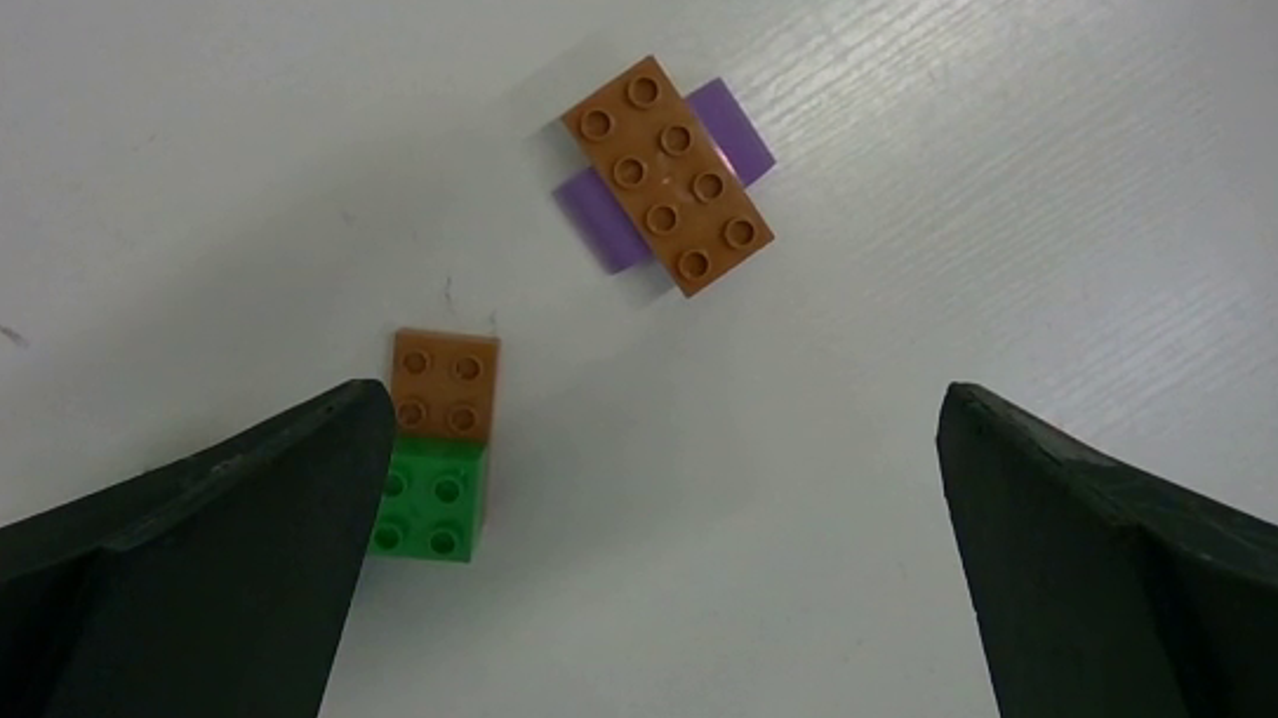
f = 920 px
[request] To grasp the brown lego at [634, 128], what opening width is needed in centimetres? Tell me briefly.
[reply] For the brown lego at [634, 128], the width is 3.0 cm.
[request] Give an estimate of the overall length of the brown lego at [634, 128]. I need it in centimetres. Tell me briefly.
[reply] End to end, the brown lego at [634, 128] spans about 6.2 cm.
